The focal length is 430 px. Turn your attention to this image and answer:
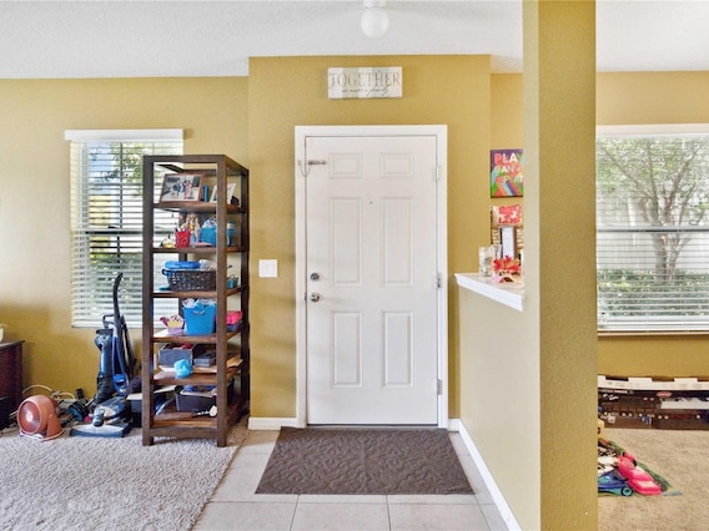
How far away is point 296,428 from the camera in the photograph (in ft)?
9.74

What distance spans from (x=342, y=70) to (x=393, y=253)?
1.31 m

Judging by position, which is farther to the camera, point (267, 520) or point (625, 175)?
point (625, 175)

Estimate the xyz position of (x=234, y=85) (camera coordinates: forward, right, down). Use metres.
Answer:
(3.27, -0.92, -1.37)

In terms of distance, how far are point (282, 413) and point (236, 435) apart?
0.33 meters

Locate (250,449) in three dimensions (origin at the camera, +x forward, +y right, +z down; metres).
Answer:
(2.70, -0.65, 1.15)

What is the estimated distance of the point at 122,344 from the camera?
10.1 ft

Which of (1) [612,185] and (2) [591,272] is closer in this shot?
(2) [591,272]

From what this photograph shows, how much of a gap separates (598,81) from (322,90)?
207 cm

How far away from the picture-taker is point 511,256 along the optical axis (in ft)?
9.14

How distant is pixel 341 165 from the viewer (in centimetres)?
295

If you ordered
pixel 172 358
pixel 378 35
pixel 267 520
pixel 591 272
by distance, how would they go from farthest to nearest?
pixel 172 358 → pixel 378 35 → pixel 267 520 → pixel 591 272

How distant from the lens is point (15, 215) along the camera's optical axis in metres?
3.32

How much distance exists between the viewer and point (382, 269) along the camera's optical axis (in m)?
2.97

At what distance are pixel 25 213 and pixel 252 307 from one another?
197 centimetres

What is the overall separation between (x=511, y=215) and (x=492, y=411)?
1.52 m

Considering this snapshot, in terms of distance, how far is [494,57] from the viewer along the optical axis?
301cm

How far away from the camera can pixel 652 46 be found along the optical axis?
2822mm

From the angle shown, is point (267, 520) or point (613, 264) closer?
point (267, 520)

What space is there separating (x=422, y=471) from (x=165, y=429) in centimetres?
161

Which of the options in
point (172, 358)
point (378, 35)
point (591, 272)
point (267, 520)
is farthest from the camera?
point (172, 358)

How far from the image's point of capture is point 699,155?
317cm

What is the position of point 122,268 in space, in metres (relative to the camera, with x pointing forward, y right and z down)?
(3.35, -1.80, 0.02)
